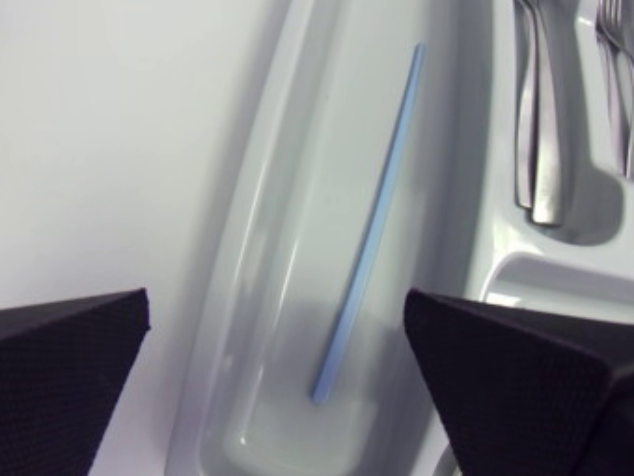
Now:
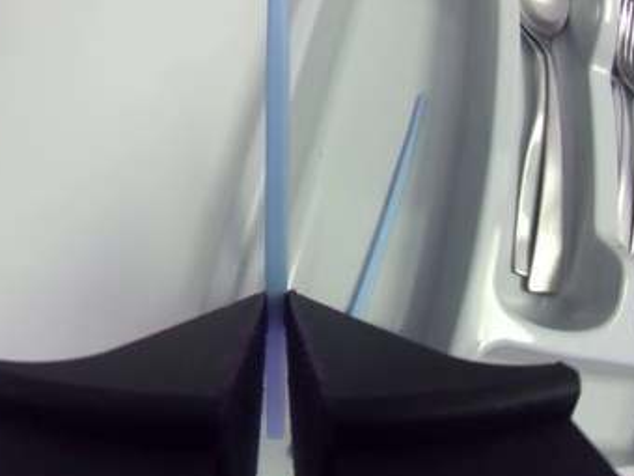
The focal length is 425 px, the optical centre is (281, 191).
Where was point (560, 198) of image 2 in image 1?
[556, 138]
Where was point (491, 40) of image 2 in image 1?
out of view
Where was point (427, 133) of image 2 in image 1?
[428, 79]
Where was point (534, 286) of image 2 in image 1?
[538, 217]
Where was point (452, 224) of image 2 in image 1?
[459, 156]
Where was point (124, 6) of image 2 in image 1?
out of view
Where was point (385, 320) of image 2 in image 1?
[399, 252]
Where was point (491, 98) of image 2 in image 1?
[489, 36]
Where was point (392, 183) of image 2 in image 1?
[398, 124]
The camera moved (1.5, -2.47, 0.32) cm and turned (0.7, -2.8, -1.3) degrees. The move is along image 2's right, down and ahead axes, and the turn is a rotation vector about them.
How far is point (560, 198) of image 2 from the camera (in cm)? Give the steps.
Same point in image 1: (556, 138)
Lens distortion: too large to triangulate
Depth ≈ 16.9 cm
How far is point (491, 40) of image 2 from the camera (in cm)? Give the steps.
Same point in image 1: out of view, so can't triangulate
Depth ≈ 15.8 cm
